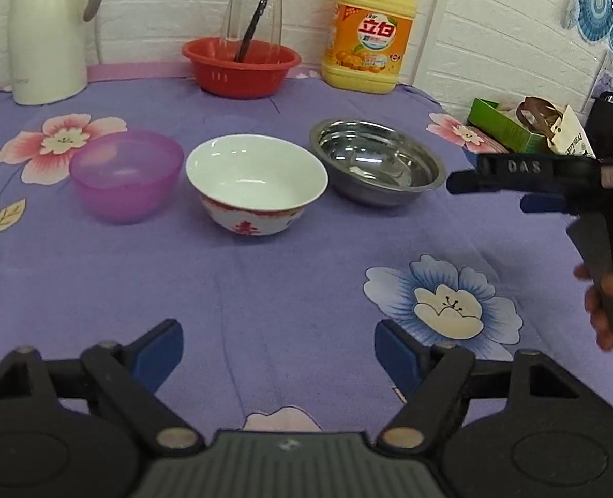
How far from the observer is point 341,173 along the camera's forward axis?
13.24 inches

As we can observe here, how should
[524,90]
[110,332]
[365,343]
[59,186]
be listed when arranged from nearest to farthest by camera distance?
[110,332] → [365,343] → [59,186] → [524,90]

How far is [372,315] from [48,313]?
229mm

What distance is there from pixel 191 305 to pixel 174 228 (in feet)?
0.26

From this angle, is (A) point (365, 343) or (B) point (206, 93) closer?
(A) point (365, 343)

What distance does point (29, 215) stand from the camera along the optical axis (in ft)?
0.90

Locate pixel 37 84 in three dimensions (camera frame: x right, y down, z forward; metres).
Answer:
(-0.382, -0.230, 0.411)

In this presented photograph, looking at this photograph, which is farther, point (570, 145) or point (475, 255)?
point (570, 145)

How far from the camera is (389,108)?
0.61 meters

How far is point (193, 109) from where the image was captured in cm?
47.2

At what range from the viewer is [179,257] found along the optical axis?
0.914 ft

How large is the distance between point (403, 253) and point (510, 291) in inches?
4.38

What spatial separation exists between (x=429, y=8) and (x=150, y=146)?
2.227 feet

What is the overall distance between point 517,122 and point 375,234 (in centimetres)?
68.1

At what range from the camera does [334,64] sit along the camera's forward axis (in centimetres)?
61.5

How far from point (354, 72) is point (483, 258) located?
424mm

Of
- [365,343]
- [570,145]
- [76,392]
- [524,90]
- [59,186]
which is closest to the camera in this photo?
[76,392]

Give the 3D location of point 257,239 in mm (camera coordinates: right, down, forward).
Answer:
(-40, -8, 311)

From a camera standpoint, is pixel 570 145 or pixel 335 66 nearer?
pixel 335 66

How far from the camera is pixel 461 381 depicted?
0.08 metres

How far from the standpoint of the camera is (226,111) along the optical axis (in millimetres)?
483

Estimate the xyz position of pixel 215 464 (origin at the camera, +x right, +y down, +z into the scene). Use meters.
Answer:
(-0.014, 0.035, 0.054)

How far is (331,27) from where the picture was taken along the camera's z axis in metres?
0.59
